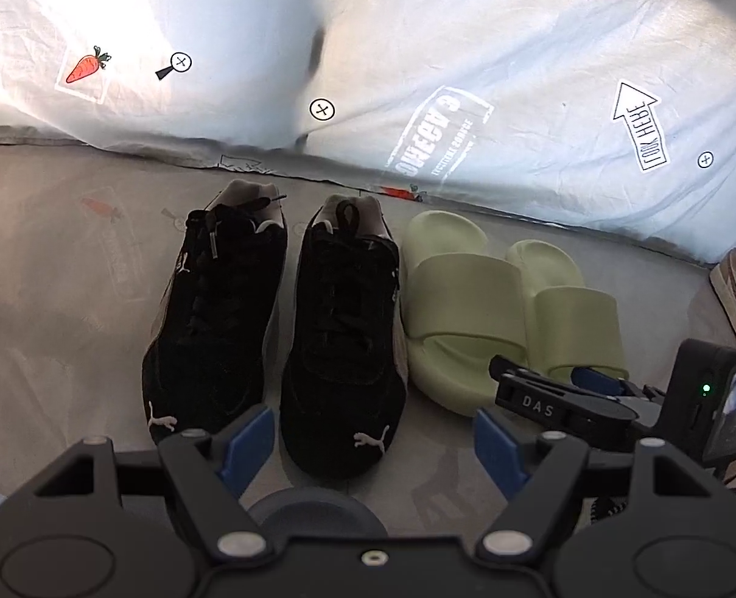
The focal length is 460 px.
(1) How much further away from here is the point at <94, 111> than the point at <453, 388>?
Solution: 0.158 metres.
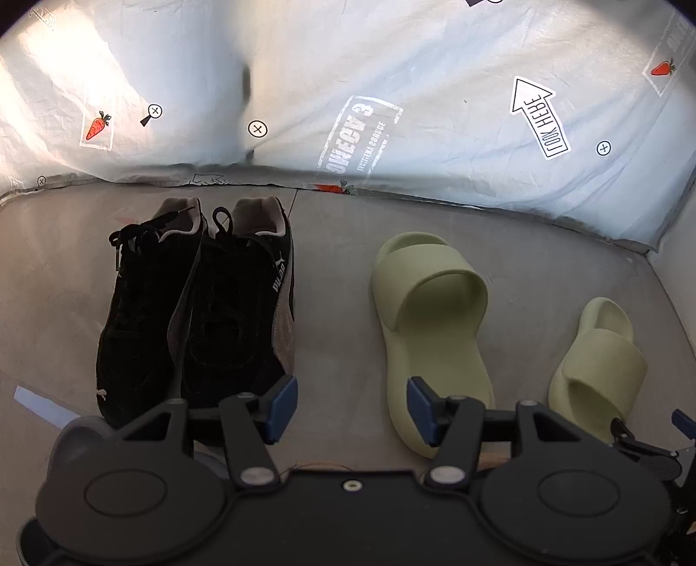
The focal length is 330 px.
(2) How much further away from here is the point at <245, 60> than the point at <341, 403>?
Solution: 0.051 metres.
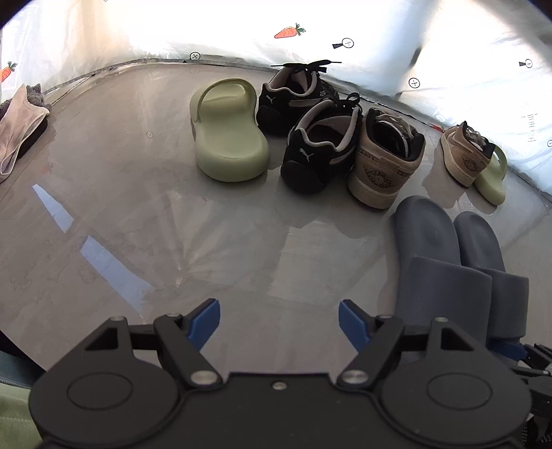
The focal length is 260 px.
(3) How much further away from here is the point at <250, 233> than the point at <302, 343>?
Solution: 0.057 metres.
